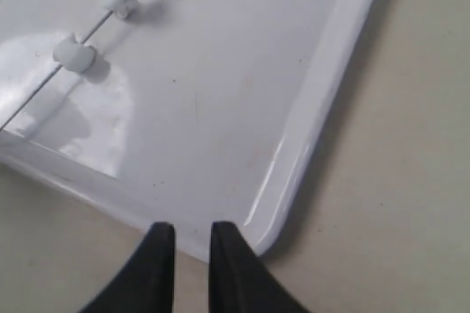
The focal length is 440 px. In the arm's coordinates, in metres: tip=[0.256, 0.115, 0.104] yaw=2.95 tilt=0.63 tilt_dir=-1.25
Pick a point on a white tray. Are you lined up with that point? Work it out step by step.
White tray: at (189, 130)
Where the gripper would land if it went straight down: (262, 239)
Gap right in the image ≈ -0.043 m
Gap up in the image ≈ 0.059 m
Image right, in the arm's axes = (cos(yaw), sin(yaw)) = (cos(2.95), sin(2.95)) = (-0.982, 0.190)
Image up, in the arm's axes = (-sin(yaw), cos(yaw)) = (-0.190, -0.982)
Move = gap right * image right + gap up * image up = -0.043 * (-0.982, 0.190) + 0.059 * (-0.190, -0.982) = (0.031, -0.066) m
Target = tip + move = (0.256, 0.115) + (0.031, -0.066) = (0.287, 0.049) m
Distance to move = sqrt(0.031^2 + (-0.066)^2) = 0.073 m
Lined up (within 0.02 m)? 0.073 >= 0.02, so no
